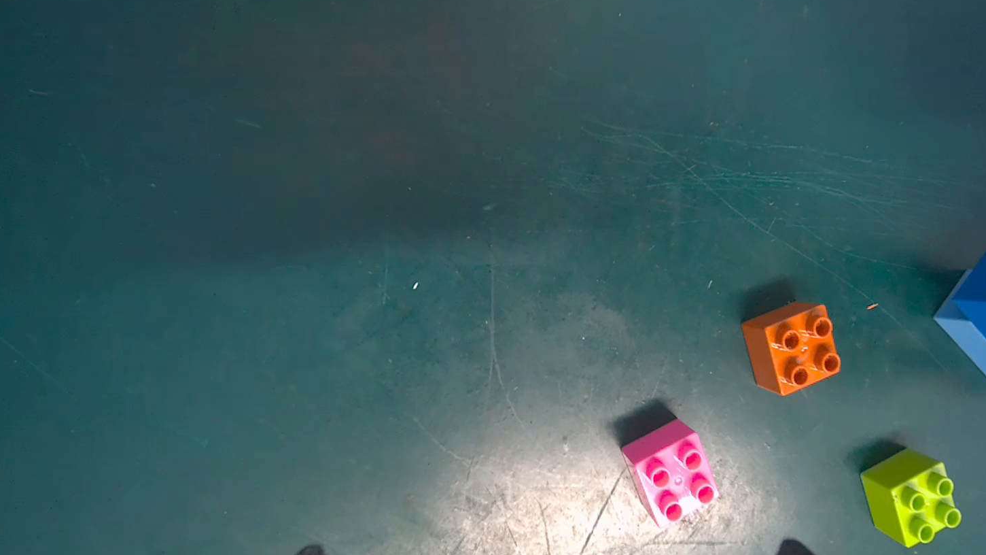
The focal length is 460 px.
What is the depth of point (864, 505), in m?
0.239
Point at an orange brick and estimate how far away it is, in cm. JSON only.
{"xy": [787, 337], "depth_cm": 20.1}
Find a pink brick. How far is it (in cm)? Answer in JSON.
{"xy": [669, 465], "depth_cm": 19.8}
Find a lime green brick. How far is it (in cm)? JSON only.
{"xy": [909, 485], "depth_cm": 22.3}
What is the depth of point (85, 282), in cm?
17.4
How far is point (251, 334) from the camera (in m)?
0.185
